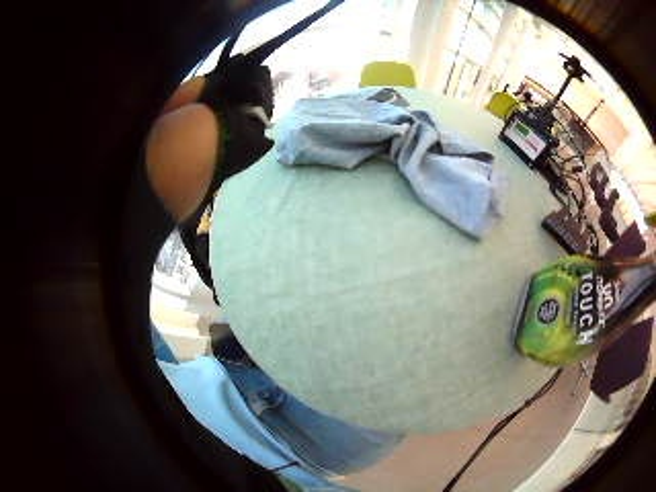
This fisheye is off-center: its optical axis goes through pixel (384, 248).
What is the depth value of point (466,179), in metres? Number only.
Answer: 0.157
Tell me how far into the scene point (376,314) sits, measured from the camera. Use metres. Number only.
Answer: 0.138
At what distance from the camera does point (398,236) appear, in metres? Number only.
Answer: 0.170
